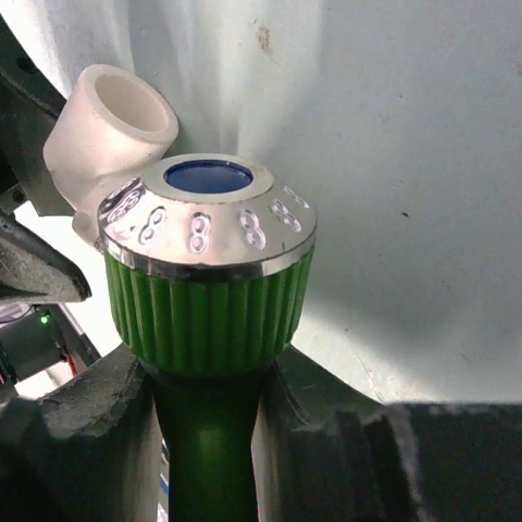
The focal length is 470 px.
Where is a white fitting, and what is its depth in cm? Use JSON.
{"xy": [116, 129], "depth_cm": 13.1}
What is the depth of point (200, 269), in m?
0.068
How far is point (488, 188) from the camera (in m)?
0.080
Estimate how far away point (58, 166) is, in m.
0.150
